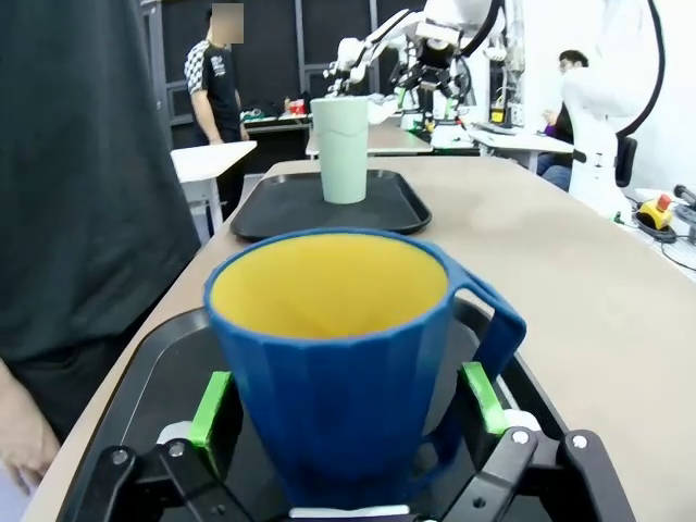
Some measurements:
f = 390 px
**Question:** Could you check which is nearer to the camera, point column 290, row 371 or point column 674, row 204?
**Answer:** point column 290, row 371

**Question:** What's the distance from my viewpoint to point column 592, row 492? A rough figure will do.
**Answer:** roughly 7 cm

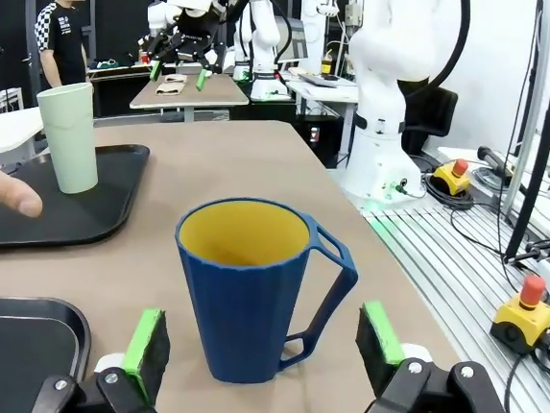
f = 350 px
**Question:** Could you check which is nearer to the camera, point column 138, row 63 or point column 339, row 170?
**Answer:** point column 339, row 170

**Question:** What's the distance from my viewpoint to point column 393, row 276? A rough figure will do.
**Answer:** roughly 35 cm

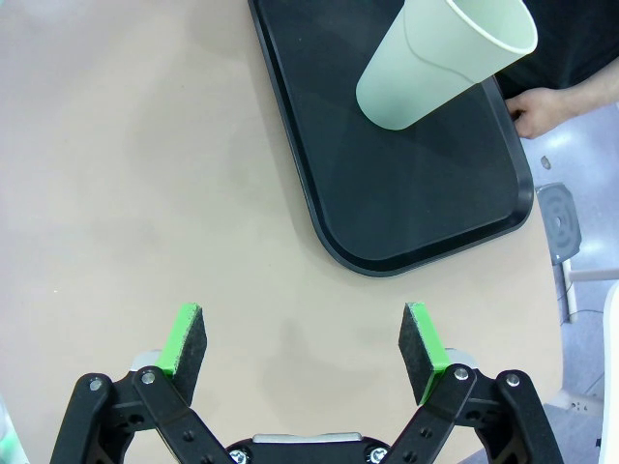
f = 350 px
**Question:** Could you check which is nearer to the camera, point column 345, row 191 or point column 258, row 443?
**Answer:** point column 258, row 443

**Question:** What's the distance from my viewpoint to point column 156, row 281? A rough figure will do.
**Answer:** roughly 26 cm

